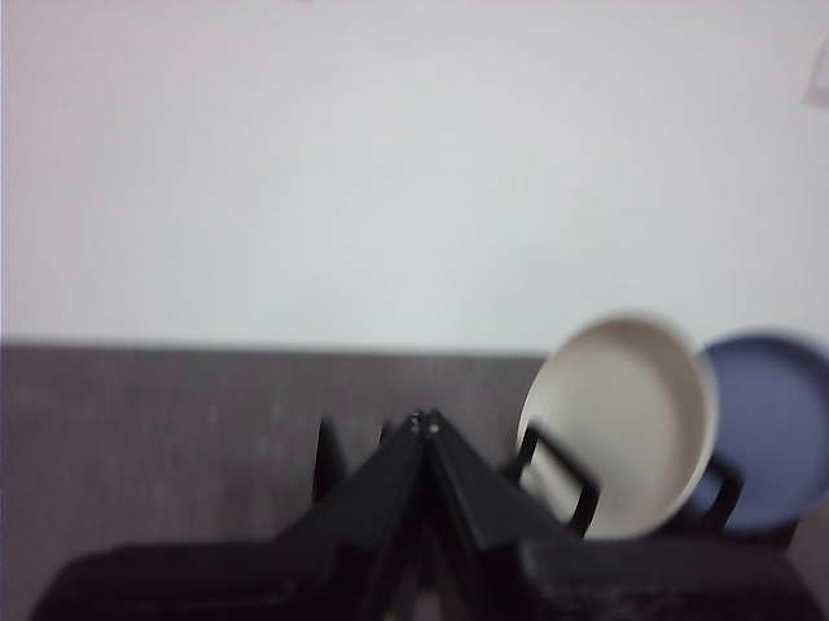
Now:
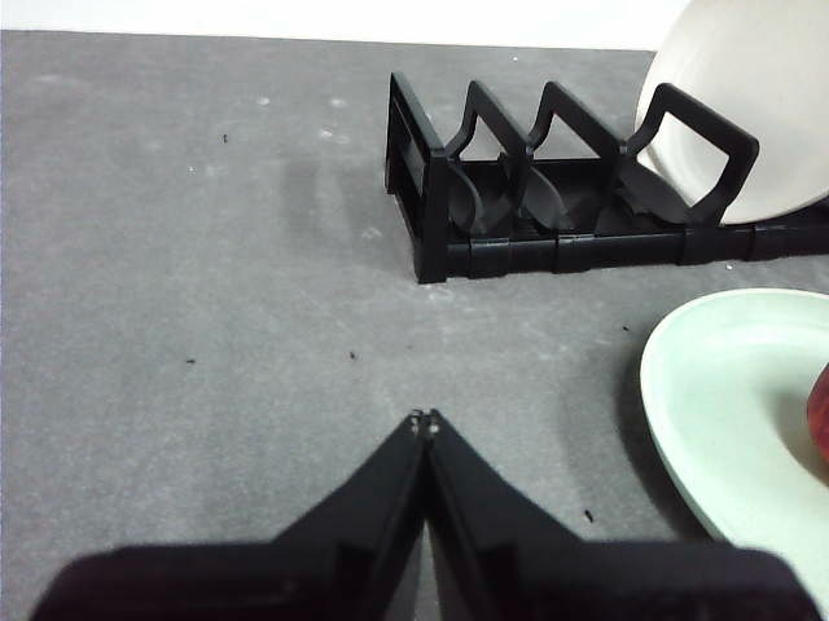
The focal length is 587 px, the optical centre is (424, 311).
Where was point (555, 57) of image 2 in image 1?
[462, 367]
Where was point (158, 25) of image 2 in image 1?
[126, 337]
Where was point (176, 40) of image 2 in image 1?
[140, 352]
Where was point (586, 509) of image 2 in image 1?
out of view
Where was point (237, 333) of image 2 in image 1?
out of view
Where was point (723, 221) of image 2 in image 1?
hidden
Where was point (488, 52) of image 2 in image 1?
[407, 360]
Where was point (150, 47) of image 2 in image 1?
[116, 359]
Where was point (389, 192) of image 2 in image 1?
hidden
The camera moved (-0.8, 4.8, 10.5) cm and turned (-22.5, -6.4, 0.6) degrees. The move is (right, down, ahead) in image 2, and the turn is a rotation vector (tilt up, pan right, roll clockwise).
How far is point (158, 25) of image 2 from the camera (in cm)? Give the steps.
Match in image 1: (126, 337)
Lens distortion: small
With the camera's turn undone = (126, 337) rotated by (22.5, 6.4, -0.6) degrees = (189, 105)
Shift in y = 105 - 25 = 80 px
Pixels from centre = 105 - 311 = -206 px
Depth = (focal length * move down - pixels from centre * move ahead) / shift = (587 * 4.8 - (-206) * 10.5) / 80 = (2817.6 - (-2163)) / 80 = 4980.6 / 80 = 62.3 cm
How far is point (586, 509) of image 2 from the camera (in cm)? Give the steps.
Match in image 1: out of view, so can't triangulate
Depth ≈ 22.6 cm
